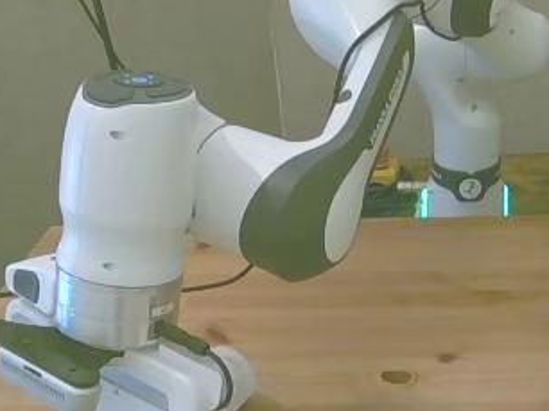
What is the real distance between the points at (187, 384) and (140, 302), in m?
0.063
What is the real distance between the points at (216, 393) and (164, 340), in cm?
5.4
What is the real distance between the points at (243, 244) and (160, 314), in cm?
7.6
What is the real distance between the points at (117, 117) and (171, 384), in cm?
17.8
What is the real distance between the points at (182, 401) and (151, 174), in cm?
15.2
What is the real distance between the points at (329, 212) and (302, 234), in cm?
2.4
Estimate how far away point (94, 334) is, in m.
0.469
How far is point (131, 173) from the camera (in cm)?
43.0
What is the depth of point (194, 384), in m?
0.470
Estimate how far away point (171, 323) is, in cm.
50.1
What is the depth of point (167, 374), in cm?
47.4
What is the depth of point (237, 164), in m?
0.495
